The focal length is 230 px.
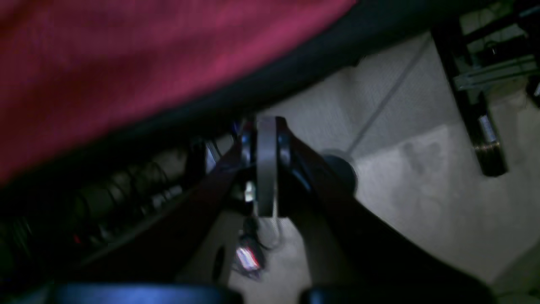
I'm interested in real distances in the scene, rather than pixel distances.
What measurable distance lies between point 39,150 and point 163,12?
12.2 centimetres

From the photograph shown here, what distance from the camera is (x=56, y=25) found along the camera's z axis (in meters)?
0.15

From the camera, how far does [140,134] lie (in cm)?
15.5

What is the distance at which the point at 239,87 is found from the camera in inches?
6.01

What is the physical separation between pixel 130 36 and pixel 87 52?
2.9cm

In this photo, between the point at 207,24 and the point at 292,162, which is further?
the point at 207,24

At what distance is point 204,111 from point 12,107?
0.412 feet

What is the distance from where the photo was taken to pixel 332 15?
149 millimetres

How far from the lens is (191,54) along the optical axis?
0.491 feet

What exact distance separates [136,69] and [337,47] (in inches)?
5.20

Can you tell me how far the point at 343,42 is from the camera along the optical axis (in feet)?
0.50

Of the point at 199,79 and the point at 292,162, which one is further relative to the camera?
the point at 199,79

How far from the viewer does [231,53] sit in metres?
0.15

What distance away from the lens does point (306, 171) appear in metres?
0.08

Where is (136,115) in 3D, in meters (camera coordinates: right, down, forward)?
(-0.088, -0.024, 0.152)

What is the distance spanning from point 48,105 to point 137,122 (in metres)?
0.06

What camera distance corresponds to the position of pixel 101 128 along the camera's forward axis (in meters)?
0.15

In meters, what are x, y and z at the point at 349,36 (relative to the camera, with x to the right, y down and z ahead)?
(0.052, -0.076, 0.152)

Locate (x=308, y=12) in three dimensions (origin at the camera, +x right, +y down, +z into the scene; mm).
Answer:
(25, -90, 149)
